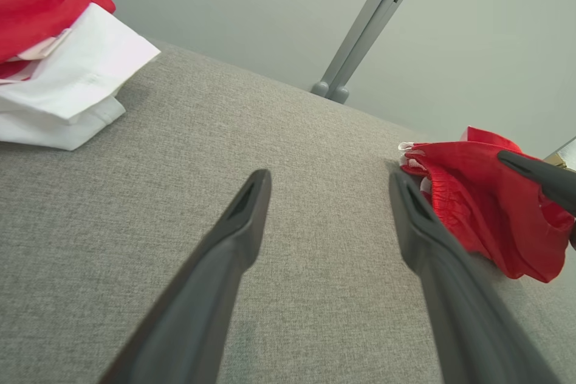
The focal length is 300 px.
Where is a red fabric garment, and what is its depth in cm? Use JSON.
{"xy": [508, 224], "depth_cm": 28.2}
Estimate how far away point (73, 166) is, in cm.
17.0
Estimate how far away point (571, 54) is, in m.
0.682
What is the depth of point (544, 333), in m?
0.277
